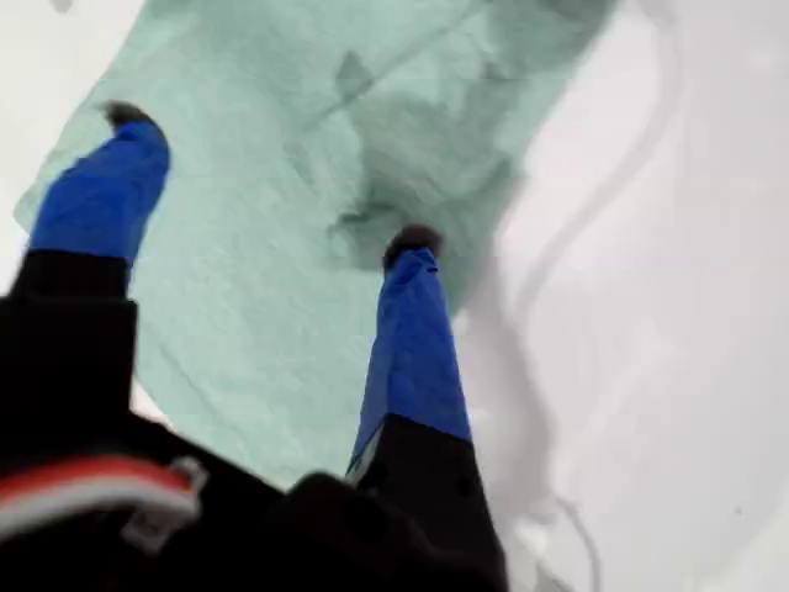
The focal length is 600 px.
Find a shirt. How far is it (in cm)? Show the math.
Pixel: (271, 359)
Endpoints: (122, 47), (475, 264)
Apparent span = sqrt((475 - 122)^2 + (264 - 47)^2) = 414 px
True span ≈ 28.3 cm
Depth = focal length * true span / apparent span = 600 * 28.3 / 414 = 41.0 cm
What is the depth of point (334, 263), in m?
0.391
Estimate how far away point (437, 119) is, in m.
0.352
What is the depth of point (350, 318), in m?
0.395
